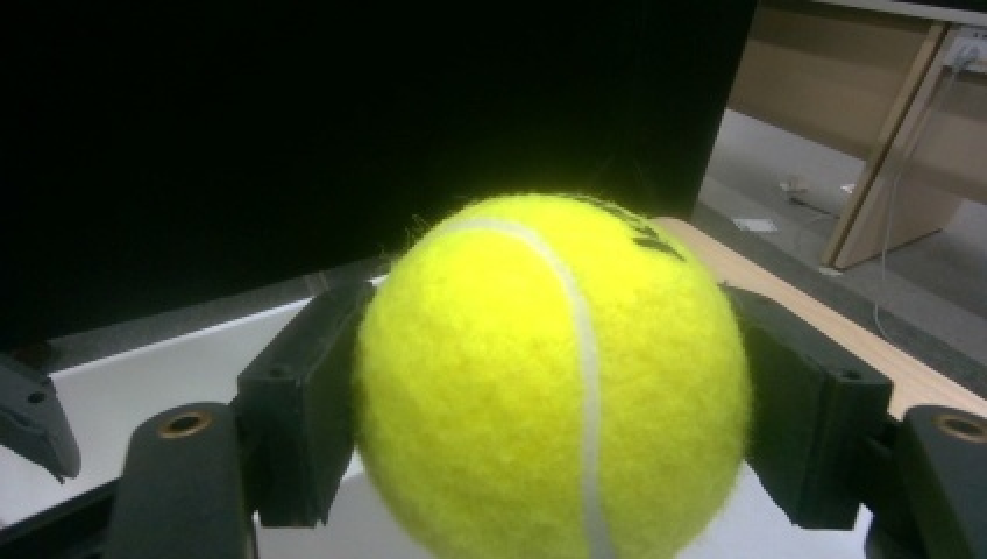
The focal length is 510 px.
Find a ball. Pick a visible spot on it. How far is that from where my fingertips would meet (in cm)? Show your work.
Where the fingertips would meet: pixel (532, 318), depth ~ 11.2 cm
Ball: pixel (552, 380), depth ~ 6.7 cm
Forward = object depth - fingertip depth = 6.7 - 11.2 = -4.5 cm
Right of the fingertips ~ -0.1 cm
Down from the fingertips ~ 0.5 cm
Distance = sqrt(forward**2 + right**2 + down**2) = sqrt((-4.5)**2 + (-0.1)**2 + 0.5**2) = 4.5 cm
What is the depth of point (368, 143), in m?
1.10
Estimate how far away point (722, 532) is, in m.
0.24
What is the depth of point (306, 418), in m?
0.07
